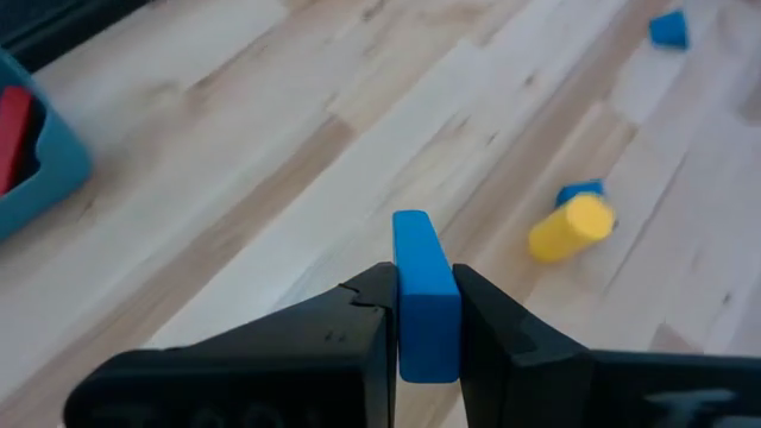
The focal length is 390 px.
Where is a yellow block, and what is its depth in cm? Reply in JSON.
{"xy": [577, 226], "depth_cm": 23.4}
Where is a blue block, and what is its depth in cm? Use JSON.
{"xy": [670, 36], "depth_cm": 37.5}
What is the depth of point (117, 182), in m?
0.277
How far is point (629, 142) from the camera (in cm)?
33.5
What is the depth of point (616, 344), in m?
0.271
